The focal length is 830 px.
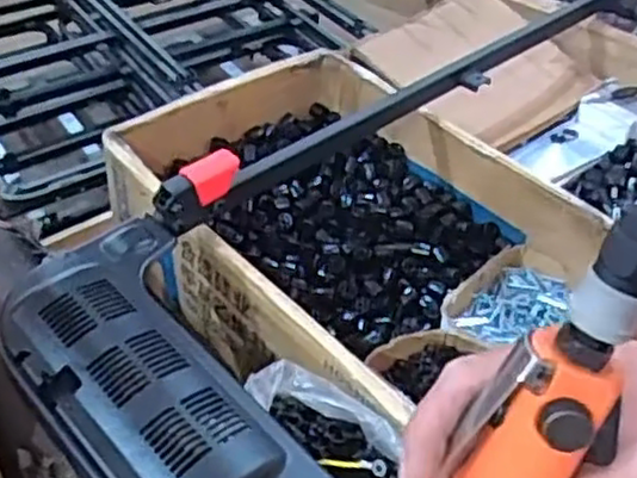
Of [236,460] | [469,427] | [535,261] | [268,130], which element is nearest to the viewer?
[469,427]

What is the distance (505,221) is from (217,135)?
36.7cm

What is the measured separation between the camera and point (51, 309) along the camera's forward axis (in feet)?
2.14

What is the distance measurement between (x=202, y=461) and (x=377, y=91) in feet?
2.03

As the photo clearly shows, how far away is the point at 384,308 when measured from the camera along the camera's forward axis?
36.57 inches

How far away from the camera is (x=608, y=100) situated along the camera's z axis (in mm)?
1125

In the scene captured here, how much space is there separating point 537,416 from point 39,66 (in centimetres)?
220.5

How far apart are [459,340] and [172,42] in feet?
6.53

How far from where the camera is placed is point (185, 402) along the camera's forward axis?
1.930 feet

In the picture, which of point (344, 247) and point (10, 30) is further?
point (10, 30)

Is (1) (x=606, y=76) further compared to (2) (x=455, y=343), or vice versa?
(1) (x=606, y=76)

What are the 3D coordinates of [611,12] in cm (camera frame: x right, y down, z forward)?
(43.6, -33.8, 121.6)

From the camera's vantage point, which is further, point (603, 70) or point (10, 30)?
point (10, 30)

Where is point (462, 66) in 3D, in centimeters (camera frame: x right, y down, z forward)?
(17.0, -20.5, 97.0)

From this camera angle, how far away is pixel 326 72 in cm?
108.2

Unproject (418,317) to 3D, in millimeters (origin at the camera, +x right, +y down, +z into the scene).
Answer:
(110, 85, 935)

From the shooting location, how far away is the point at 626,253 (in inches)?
11.54

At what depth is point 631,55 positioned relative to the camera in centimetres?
115.6

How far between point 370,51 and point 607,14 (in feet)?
1.24

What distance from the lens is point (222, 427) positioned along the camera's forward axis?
0.57 m

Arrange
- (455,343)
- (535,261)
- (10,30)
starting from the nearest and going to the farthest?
1. (455,343)
2. (535,261)
3. (10,30)

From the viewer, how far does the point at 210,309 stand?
0.86 metres

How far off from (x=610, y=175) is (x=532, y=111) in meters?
0.15
